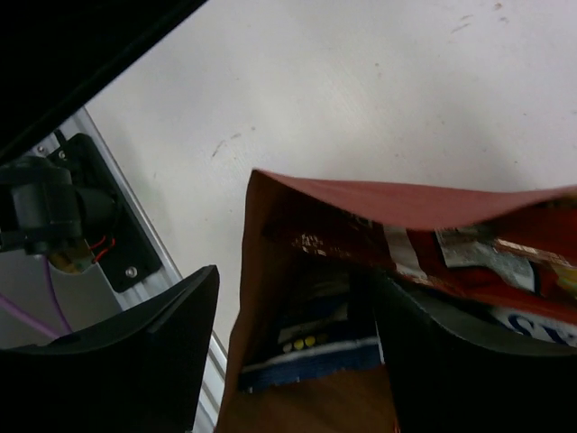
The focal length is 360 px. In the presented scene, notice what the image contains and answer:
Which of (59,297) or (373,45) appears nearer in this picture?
(373,45)

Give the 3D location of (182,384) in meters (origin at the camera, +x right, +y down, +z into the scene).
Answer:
(-0.033, 0.048, 0.103)

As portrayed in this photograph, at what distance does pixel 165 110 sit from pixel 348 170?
0.233 metres

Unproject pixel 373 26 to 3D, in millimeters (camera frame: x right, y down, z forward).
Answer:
(84, -211, 379)

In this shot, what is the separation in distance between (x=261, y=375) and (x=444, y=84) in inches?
13.24

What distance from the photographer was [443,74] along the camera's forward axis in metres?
0.368

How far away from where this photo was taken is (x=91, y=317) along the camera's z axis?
0.461 meters

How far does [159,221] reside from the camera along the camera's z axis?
0.437 m

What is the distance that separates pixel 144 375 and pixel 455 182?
0.363m

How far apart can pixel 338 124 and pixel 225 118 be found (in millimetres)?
132

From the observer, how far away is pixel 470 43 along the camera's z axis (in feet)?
1.186

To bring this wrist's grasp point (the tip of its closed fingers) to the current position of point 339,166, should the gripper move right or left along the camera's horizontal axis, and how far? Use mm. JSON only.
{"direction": "right", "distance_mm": 50}

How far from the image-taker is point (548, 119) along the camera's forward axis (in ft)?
1.153

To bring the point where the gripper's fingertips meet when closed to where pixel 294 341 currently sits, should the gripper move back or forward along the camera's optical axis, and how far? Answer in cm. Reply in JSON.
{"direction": "forward", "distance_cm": 5.6}

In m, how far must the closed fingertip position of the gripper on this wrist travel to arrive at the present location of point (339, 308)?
0.085

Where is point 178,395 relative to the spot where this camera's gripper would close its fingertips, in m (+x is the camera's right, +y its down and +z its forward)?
(-0.032, 0.031, -0.050)

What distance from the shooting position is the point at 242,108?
41.0 centimetres

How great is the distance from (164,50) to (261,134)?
0.532ft

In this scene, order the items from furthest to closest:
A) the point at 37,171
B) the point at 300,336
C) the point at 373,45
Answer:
the point at 373,45
the point at 37,171
the point at 300,336

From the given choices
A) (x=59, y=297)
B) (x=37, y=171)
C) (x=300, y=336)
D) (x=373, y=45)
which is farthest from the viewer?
(x=59, y=297)

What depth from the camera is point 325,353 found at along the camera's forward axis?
0.191 metres

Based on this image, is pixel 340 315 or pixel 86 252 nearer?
pixel 340 315

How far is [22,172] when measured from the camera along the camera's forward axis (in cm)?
30.1

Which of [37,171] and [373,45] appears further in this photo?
[373,45]

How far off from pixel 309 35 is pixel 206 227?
0.815 feet

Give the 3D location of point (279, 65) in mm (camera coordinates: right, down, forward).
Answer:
(-18, -177, 400)

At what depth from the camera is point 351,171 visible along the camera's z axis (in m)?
0.390
